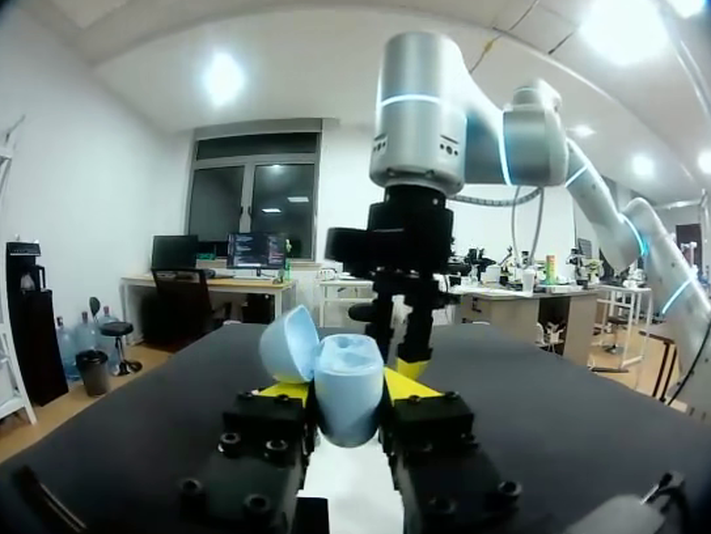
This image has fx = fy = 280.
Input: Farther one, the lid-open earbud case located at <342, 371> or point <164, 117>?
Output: point <164, 117>
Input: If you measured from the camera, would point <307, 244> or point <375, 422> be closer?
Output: point <375, 422>
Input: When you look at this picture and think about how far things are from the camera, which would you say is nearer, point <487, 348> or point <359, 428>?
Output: point <359, 428>
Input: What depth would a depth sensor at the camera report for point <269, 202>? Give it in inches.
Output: 112.1
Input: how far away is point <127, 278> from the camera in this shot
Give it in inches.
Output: 72.6
